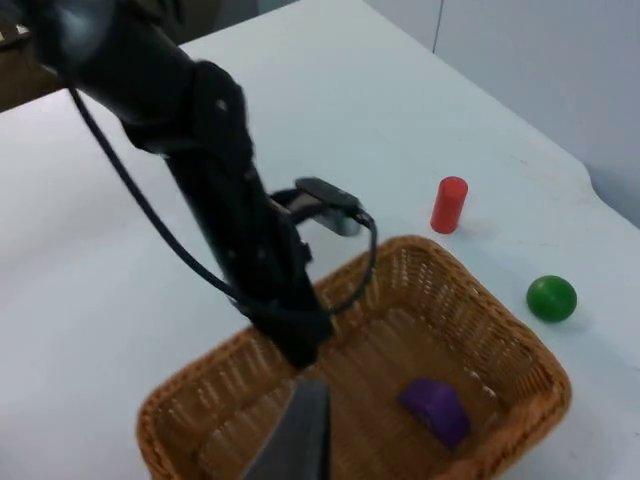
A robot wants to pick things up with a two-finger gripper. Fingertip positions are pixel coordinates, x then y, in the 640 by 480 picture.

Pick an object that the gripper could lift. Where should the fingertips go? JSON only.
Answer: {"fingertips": [[406, 443], [457, 384]]}

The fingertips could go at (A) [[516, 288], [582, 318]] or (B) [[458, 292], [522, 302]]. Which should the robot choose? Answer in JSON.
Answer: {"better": "A", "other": "finger_hits_object"}

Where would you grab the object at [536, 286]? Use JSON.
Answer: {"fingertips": [[516, 277], [580, 335]]}

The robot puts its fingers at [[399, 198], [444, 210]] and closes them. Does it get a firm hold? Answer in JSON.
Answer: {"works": false, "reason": "finger_hits_object"}

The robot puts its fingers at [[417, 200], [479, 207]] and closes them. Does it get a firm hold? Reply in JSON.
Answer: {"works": true}

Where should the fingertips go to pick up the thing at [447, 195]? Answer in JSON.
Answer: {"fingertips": [[425, 201], [471, 212]]}

